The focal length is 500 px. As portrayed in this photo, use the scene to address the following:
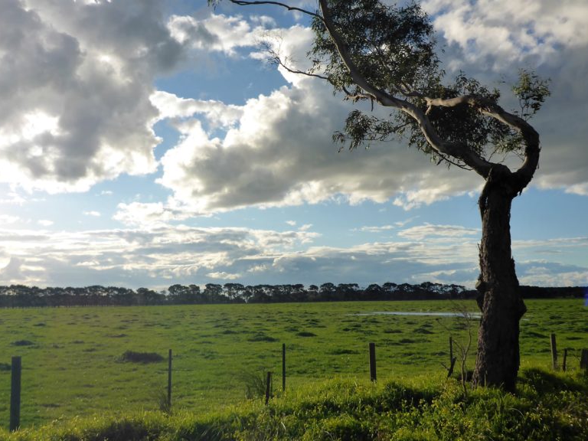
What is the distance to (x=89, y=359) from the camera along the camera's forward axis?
36.3 metres

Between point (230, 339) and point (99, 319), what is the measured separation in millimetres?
36399

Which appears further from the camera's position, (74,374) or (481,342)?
(74,374)

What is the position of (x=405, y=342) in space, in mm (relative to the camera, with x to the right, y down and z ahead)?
(9660, 10577, 43032)

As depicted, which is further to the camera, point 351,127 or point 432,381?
point 351,127

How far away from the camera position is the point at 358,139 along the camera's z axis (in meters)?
22.4

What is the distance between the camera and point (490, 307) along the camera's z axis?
13348mm

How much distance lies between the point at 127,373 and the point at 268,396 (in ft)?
65.3

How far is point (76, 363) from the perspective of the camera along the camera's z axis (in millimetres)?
34907

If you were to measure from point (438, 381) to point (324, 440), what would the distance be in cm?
519

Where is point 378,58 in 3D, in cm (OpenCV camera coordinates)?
(357, -682, 2096)

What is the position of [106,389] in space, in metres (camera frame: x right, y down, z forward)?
(-9.81, 8.85, 26.38)

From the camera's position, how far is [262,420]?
1155cm

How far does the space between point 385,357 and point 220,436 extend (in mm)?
25765

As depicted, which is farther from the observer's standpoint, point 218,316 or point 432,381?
point 218,316

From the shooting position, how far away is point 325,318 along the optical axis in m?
72.4

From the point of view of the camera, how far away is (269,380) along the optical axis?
47.4ft

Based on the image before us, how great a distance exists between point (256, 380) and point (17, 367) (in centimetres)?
688

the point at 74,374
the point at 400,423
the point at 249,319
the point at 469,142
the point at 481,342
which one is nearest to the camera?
the point at 400,423

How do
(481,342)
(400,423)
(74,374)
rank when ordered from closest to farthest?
(400,423) → (481,342) → (74,374)

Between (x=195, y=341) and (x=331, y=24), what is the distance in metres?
35.2

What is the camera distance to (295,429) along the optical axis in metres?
11.2

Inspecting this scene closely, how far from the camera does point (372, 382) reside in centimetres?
1458
